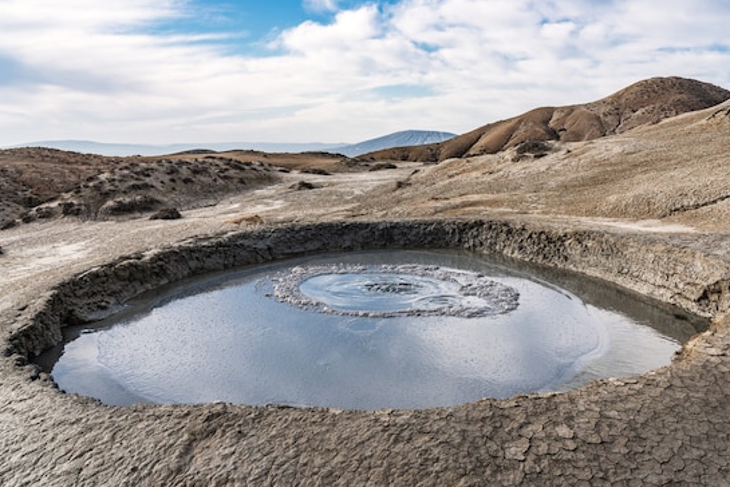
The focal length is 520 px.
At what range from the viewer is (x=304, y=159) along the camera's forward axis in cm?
6562

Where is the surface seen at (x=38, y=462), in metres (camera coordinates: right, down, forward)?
(-3.27, 2.19, 5.37)

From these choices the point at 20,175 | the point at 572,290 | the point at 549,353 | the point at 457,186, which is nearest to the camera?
the point at 549,353

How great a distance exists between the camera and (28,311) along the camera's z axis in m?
9.87

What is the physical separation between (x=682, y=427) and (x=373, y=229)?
13.4 meters

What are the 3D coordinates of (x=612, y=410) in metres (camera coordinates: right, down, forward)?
(2.60, 1.75, 5.40)

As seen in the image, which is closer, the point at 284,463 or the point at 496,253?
the point at 284,463

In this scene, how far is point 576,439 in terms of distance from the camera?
195 inches

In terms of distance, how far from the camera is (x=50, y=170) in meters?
39.0

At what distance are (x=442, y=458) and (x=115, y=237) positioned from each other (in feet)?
59.8

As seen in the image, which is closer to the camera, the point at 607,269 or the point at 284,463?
the point at 284,463

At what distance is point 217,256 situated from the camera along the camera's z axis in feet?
51.9

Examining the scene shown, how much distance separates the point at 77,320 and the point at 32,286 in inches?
50.5

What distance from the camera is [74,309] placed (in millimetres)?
11298

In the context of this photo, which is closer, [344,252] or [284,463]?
[284,463]

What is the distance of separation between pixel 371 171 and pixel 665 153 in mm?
28287

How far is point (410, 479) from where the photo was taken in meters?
4.60

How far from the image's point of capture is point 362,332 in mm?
10064

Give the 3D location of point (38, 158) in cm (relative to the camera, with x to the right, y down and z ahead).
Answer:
(-2697, -706, 4366)

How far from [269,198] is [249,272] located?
15.5 m

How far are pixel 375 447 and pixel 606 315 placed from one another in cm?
777

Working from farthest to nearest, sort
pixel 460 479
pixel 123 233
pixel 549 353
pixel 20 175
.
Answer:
pixel 20 175, pixel 123 233, pixel 549 353, pixel 460 479

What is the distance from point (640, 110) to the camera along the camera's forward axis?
7778 cm
